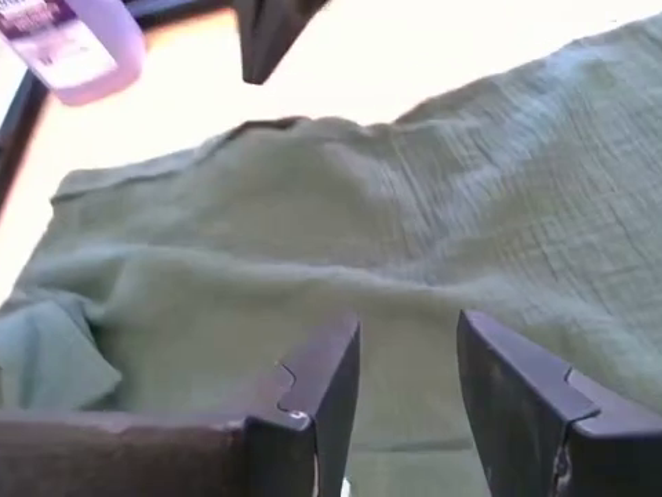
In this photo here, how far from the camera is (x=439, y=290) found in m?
0.241

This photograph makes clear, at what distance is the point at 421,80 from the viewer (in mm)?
348

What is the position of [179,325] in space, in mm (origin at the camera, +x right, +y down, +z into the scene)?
(-92, 47, 279)

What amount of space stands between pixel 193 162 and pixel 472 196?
0.707ft

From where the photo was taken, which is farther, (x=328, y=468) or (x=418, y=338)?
(x=418, y=338)

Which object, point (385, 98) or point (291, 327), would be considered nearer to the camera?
point (291, 327)

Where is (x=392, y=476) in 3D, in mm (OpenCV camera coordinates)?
(29, 107, 206)

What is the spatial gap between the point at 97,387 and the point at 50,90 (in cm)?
35.9

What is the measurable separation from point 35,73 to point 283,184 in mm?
282

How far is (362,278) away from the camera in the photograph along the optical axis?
0.257 metres

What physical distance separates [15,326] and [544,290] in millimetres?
300

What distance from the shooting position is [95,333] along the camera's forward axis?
11.31 inches

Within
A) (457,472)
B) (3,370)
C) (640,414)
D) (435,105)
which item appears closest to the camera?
(640,414)

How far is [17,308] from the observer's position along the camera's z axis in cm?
30.1

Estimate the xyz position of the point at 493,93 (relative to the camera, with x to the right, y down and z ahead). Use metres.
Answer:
(0.118, -0.113, 0.320)

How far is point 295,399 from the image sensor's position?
6.3 cm

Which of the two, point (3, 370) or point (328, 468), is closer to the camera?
point (328, 468)

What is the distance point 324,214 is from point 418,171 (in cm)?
6.9

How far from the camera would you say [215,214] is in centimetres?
32.2

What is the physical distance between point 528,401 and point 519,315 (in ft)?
0.576

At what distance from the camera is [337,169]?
312 millimetres

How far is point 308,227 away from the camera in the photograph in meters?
0.295

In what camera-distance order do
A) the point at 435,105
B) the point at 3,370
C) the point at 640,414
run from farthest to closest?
the point at 435,105, the point at 3,370, the point at 640,414
